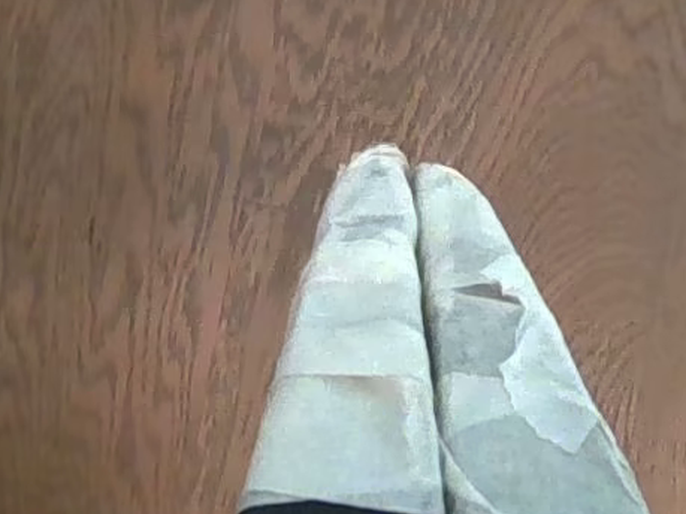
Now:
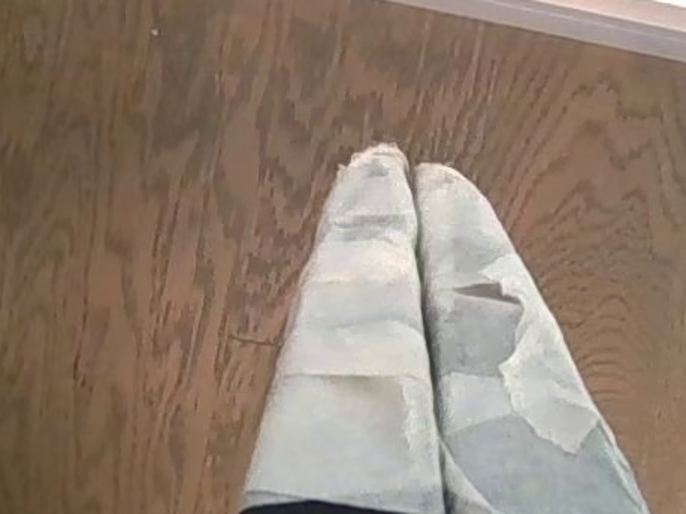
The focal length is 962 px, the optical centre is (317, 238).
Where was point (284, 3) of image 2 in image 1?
out of view
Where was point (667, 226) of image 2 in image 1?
[679, 92]
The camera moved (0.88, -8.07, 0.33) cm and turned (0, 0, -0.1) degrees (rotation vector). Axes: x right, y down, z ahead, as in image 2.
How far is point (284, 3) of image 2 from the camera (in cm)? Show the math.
In image 1: out of view, so can't triangulate
Estimated depth ≈ 57.6 cm
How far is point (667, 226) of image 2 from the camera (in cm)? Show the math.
In image 1: (679, 92)
Lens distortion: small
Corrected for the turn = (679, 92) rotated by (0, 0, 0.1) degrees = (679, 93)
Shift in y = 93 − 226 = -133 px
Pixels from centre = 93 − 238 = -145 px
Depth = (focal length × move down − pixels from centre × move ahead) ÷ shift = (962 × (-8.07) − (-145) × 0.33) ÷ (-133) = (-7763.34 − (-47.85)) ÷ (-133) = -7715.49 ÷ (-133) = 58.0 cm
